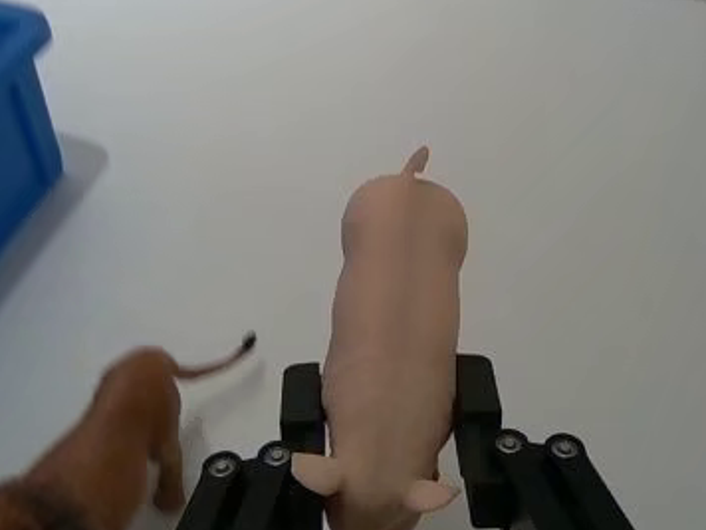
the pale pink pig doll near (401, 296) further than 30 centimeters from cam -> No.
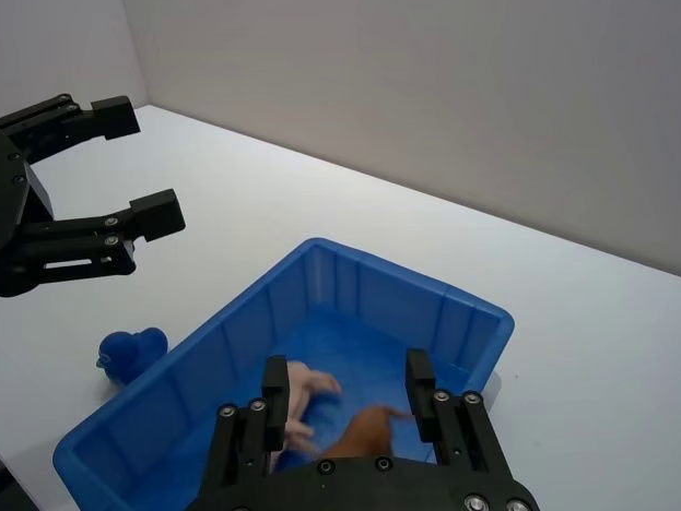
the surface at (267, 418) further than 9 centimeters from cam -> Yes.
